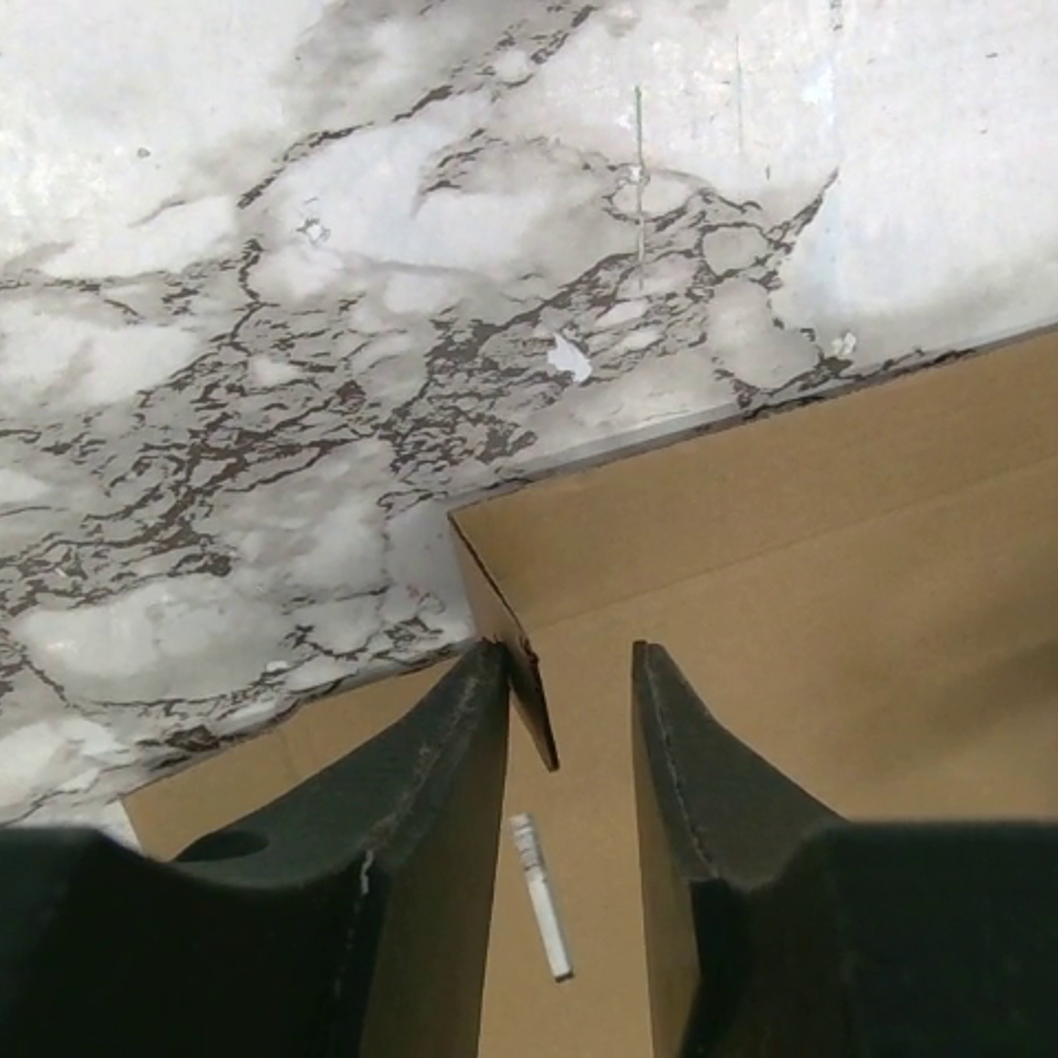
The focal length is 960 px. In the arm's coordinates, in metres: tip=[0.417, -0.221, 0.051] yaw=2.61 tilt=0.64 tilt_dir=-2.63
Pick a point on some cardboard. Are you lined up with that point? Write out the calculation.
Cardboard: at (895, 589)
Spot straight below the gripper: (517, 592)
Offset right in the picture ≈ 0.085 m
Offset up in the picture ≈ -0.011 m
Picture right, in the arm's axes = (cos(yaw), sin(yaw)) = (cos(2.61), sin(2.61)) = (-0.862, 0.507)
Picture up, in the arm's axes = (-sin(yaw), cos(yaw)) = (-0.507, -0.862)
Move = offset right * picture right + offset up * picture up = 0.085 * (-0.862, 0.507) + (-0.011) * (-0.507, -0.862) = (-0.068, 0.053) m
Target = tip + move = (0.417, -0.221) + (-0.068, 0.053) = (0.349, -0.168) m
Distance to move = sqrt((-0.068)^2 + 0.053^2) = 0.086 m
Lined up (within 0.02 m)? 0.086 >= 0.02, so no
